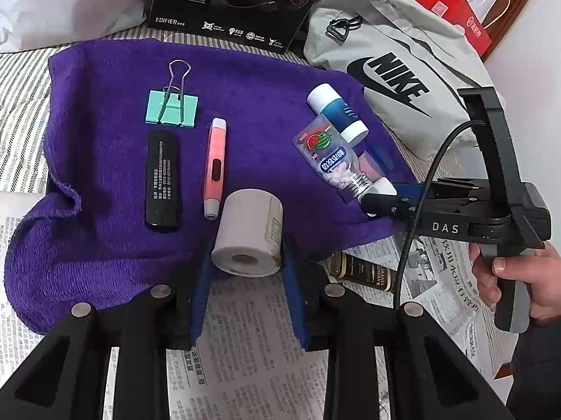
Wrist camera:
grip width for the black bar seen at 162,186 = 23 millimetres
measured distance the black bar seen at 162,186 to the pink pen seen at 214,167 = 40 millimetres
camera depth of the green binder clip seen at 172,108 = 208 millimetres
